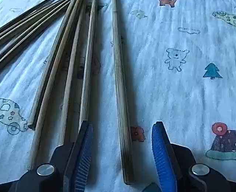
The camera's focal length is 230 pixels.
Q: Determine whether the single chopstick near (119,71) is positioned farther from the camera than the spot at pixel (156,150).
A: Yes.
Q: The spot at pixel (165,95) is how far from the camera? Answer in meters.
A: About 0.165 meters.
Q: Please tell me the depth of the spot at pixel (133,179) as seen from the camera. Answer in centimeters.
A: About 12.8 centimeters.
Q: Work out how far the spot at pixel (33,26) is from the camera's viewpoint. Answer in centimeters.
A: About 22.6 centimeters.
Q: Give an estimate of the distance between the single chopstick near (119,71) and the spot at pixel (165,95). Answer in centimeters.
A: About 4.1 centimeters.
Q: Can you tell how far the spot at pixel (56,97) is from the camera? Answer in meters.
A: About 0.169 meters.
